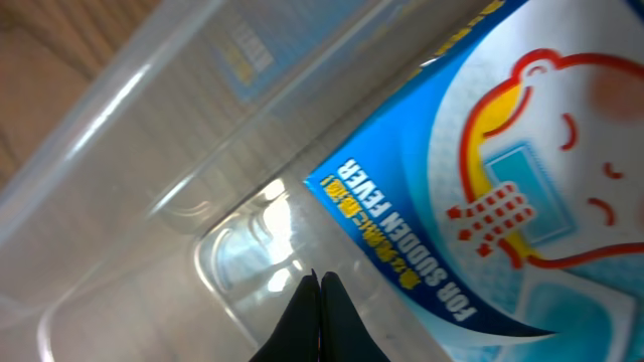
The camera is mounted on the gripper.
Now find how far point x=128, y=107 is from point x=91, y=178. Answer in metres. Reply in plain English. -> In the real scene, point x=91, y=178 and point x=128, y=107 are separated by 0.042 m, point to point.
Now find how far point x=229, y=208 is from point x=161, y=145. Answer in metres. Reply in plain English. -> In the real scene, point x=161, y=145 and point x=229, y=208 are separated by 0.043 m, point to point.
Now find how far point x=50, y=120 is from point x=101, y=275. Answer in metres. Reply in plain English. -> In the real scene, point x=101, y=275 and point x=50, y=120 are separated by 0.081 m, point to point.
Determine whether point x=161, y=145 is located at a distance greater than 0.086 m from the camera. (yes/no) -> yes
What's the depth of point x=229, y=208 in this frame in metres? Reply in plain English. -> From the lens, point x=229, y=208 is about 0.148 m away.
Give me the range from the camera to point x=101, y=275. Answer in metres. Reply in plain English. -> From where the picture was taken, point x=101, y=275 is about 0.168 m away.
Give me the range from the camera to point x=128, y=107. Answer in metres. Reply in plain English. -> The picture puts point x=128, y=107 at a depth of 0.148 m.
